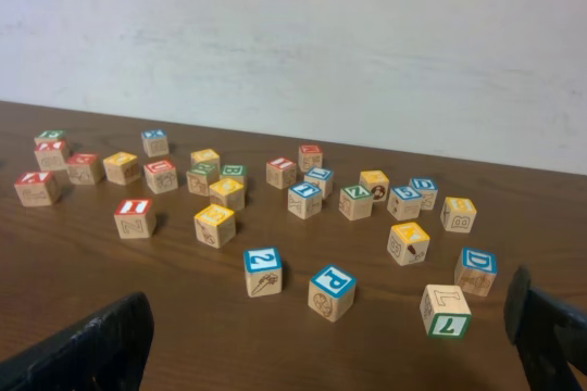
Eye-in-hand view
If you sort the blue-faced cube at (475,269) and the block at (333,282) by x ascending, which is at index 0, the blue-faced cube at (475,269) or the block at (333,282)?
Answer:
the block
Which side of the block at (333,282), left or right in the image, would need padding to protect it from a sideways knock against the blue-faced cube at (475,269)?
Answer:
right
